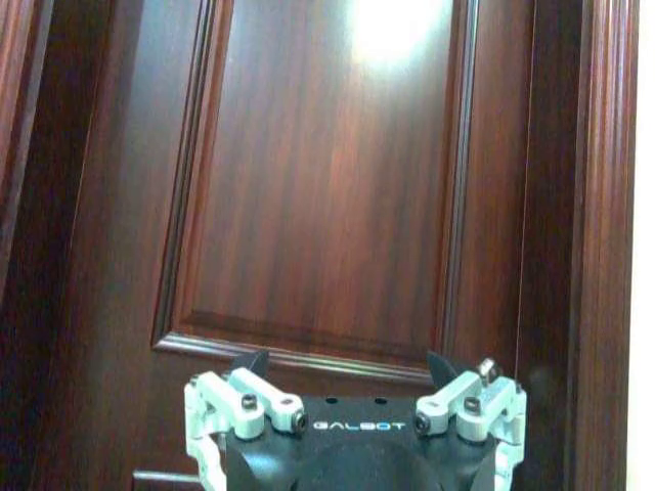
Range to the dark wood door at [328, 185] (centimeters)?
about 49.5 cm
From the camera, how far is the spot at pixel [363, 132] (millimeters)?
about 512 mm
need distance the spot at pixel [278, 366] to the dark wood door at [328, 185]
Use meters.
about 0.207 m
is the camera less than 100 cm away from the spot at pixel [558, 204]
yes
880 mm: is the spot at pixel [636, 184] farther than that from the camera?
no
